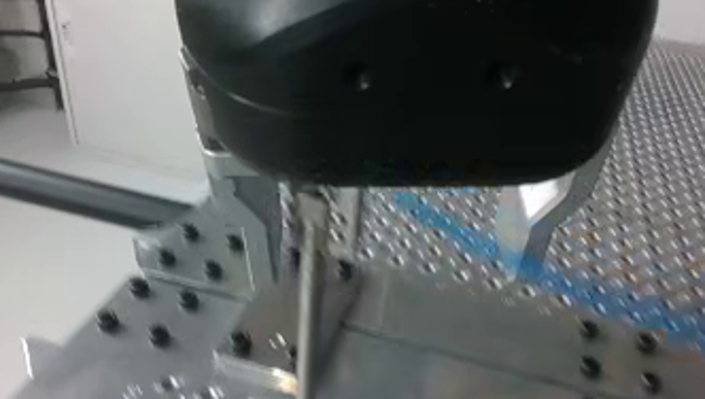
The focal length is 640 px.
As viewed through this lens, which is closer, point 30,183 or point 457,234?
point 457,234

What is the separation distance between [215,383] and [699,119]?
56.3 cm

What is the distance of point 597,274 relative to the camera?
409mm

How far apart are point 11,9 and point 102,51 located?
49.8cm

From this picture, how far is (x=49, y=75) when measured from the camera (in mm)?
2068

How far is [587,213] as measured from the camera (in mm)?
473

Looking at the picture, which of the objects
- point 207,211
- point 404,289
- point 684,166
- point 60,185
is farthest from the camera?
point 684,166

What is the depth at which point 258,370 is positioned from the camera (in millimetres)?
308

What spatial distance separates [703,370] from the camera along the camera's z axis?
34.1cm

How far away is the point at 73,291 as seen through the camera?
4.703ft

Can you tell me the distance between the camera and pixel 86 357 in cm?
31.2

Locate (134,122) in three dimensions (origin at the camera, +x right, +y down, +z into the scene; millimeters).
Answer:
(-615, -219, 1826)

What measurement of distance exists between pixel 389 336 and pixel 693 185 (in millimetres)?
323

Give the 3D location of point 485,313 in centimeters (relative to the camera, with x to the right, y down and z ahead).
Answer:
(7.5, 6.5, 36.6)

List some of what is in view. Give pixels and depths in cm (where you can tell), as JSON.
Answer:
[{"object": "thin post", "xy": [306, 315], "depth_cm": 23.9}, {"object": "cable", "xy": [565, 283]}]

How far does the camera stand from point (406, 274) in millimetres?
390

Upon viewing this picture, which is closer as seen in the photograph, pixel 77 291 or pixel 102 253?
pixel 77 291

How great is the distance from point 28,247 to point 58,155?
434mm
